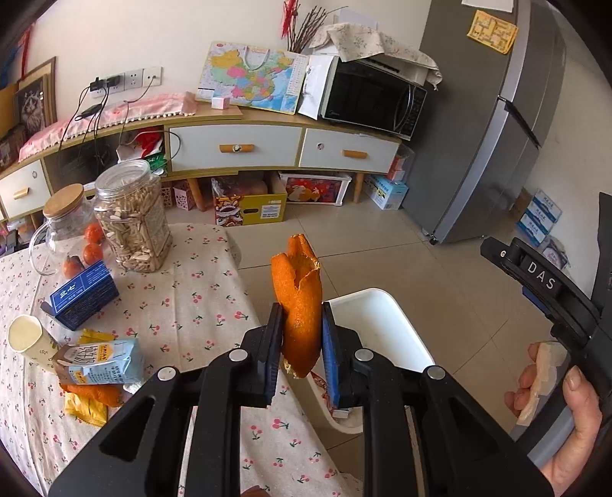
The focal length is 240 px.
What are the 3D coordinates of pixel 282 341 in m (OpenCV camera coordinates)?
(-0.008, 0.039, 0.097)

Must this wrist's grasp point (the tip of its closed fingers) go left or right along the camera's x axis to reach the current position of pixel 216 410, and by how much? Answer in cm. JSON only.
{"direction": "left", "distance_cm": 2.2}

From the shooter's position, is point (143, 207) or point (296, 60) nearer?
point (143, 207)

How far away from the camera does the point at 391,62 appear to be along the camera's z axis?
2.197ft

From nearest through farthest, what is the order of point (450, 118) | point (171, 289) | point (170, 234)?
point (171, 289), point (170, 234), point (450, 118)

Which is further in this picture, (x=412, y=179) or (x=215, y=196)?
(x=412, y=179)

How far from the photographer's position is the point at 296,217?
3.298 feet

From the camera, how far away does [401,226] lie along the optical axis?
1.14 metres

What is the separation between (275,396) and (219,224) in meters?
0.74

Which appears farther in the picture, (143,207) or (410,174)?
(410,174)

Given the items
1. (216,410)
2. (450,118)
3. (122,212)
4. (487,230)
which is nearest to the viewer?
(216,410)

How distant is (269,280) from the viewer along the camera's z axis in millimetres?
748

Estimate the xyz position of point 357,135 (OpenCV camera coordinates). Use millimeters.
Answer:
(232, -483, 861)

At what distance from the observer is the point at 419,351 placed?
370 mm

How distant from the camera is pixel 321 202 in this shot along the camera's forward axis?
3.647 ft

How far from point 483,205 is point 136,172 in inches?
53.87

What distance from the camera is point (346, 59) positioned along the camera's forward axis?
551 mm

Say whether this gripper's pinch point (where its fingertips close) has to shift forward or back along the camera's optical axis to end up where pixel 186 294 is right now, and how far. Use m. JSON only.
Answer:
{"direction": "forward", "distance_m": 0.170}

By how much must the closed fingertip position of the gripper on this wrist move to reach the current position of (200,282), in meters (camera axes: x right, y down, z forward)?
(-0.148, 0.009, 0.191)

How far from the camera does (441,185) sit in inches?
37.63

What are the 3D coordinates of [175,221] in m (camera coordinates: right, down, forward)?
(-0.510, -0.126, 0.854)

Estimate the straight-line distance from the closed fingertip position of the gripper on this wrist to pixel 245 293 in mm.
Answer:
225

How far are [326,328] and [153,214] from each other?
0.970 feet

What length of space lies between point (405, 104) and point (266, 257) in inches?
32.54

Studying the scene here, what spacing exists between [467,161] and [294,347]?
1103mm

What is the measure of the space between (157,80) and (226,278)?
93.3 cm

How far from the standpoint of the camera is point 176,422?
48mm
